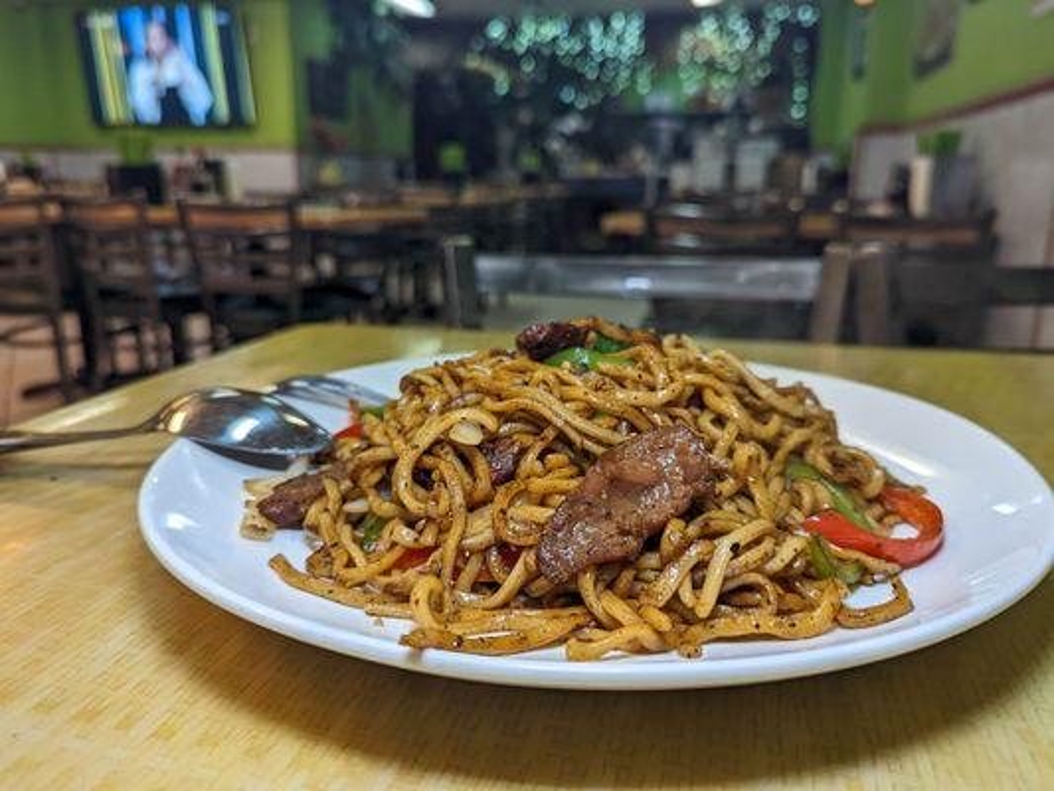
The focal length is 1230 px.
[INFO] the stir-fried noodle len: 7.1 in
